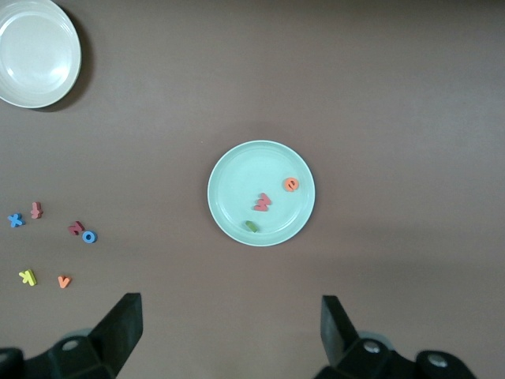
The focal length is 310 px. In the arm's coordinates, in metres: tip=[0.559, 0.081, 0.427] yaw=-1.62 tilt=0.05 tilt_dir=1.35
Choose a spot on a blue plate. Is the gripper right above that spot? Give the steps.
Blue plate: pixel (256, 167)
Going straight down, the gripper lands at: (257, 198)
Gap right in the image: about -0.001 m
Gap up in the image: about 0.058 m
Image right, in the arm's axes = (cos(yaw), sin(yaw)) = (cos(-1.62), sin(-1.62)) = (-0.049, -0.999)
Image up, in the arm's axes = (-sin(yaw), cos(yaw)) = (0.999, -0.049)
Move = gap right * image right + gap up * image up = -0.001 * (-0.049, -0.999) + 0.058 * (0.999, -0.049) = (0.058, -0.002) m
Goal = tip + move = (0.559, 0.081) + (0.058, -0.002) = (0.617, 0.079) m
Distance to move = sqrt(0.058^2 + (-0.002)^2) = 0.058 m
Lined up (within 0.02 m)? 0.058 >= 0.02, so no
